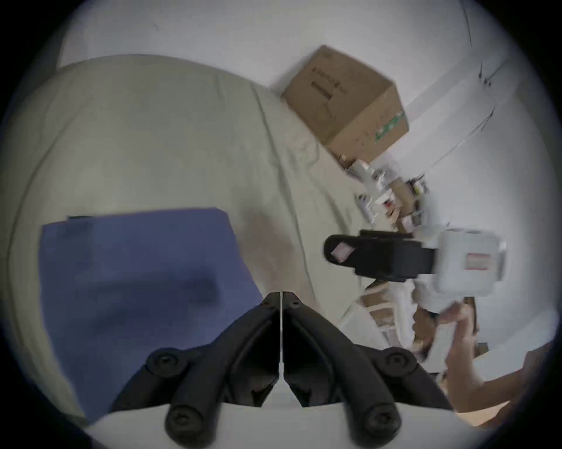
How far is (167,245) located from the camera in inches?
5.90

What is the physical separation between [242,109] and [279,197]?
35.3 centimetres

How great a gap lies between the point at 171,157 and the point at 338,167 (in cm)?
67.6

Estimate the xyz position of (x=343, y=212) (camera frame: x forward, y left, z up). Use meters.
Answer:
(0.471, -0.185, 0.037)

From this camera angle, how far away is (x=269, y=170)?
0.341 m

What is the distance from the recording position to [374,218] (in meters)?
0.672

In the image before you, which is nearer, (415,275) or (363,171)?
(415,275)

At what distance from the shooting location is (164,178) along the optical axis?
0.611ft

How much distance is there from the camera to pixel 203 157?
247mm

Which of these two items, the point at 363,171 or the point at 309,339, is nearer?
the point at 309,339

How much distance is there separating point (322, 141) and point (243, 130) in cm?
54.2

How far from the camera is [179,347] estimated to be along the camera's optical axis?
10.5cm

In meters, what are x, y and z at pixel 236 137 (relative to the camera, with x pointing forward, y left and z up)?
(0.331, 0.100, 0.196)

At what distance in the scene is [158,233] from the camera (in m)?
0.149

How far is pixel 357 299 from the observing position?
315 mm

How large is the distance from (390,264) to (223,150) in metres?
0.318

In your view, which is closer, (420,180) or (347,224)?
(347,224)

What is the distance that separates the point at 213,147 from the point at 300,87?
949mm

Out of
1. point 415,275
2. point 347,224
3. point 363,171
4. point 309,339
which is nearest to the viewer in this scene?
point 309,339

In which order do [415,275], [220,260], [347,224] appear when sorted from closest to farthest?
[415,275], [220,260], [347,224]

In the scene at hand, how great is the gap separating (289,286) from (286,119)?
26.12 inches

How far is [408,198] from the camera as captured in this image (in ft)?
4.560

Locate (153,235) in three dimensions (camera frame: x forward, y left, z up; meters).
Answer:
(0.144, 0.136, -0.011)
